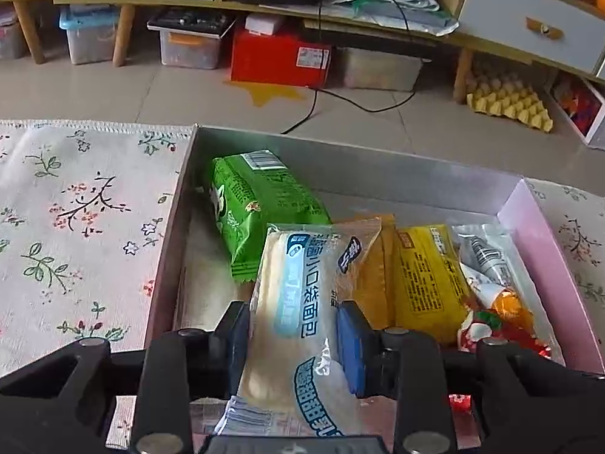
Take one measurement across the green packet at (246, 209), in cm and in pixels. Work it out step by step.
True size ≈ 5.0 cm
Opposite edges: (219, 230), (292, 176)
Size in the image = √((292 − 219)² + (230 − 176)²) = 91 px
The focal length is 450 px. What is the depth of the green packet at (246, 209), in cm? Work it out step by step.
Depth = focal length × true size ÷ size in the image = 450 × 5.0 ÷ 91 = 24.7 cm
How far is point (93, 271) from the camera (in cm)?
25.0
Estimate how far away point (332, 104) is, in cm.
103.5
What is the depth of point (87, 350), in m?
0.09
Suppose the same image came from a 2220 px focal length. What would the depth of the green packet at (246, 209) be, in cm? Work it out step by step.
Depth = focal length × true size ÷ size in the image = 2220 × 5.0 ÷ 91 = 122.0 cm
